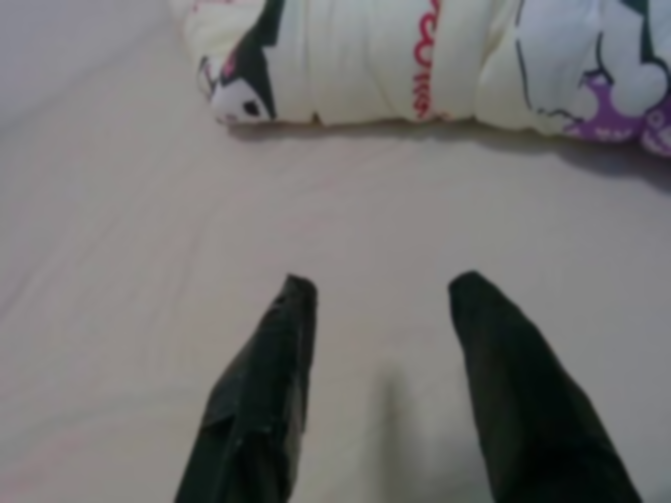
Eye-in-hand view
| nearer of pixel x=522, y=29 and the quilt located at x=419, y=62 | pixel x=522, y=29 |
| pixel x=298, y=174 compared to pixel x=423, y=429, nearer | pixel x=423, y=429 |
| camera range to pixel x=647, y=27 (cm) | 18.7 |
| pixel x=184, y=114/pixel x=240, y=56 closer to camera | pixel x=240, y=56 |
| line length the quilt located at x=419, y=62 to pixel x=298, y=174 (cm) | 13.7 |
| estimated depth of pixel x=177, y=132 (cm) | 48.6 |
